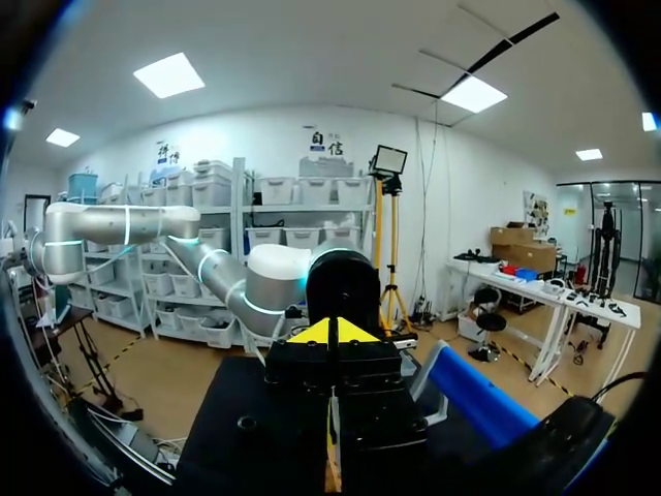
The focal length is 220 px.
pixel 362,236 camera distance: 226.7 cm.
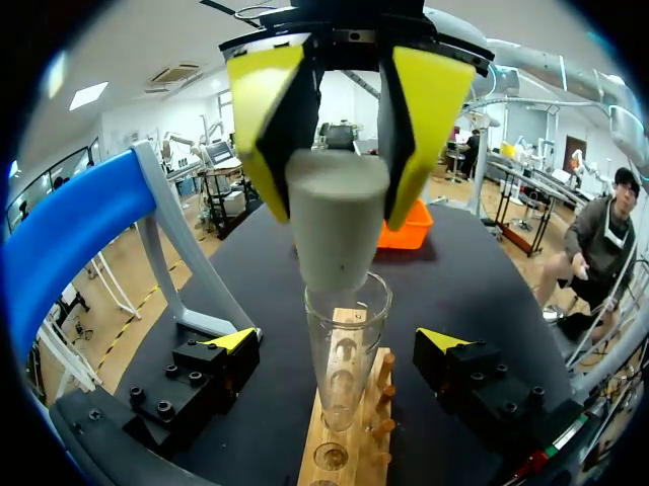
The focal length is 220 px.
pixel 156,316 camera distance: 117.3 cm.
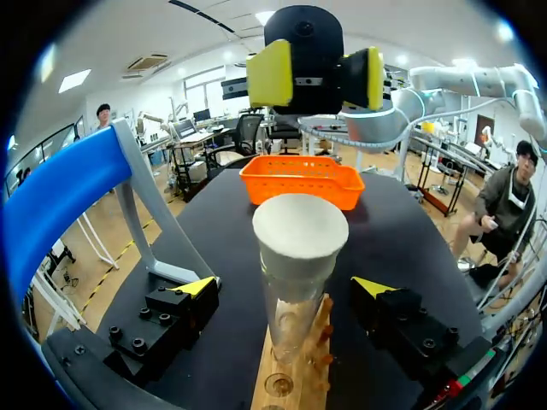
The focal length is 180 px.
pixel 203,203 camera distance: 48.2 cm.
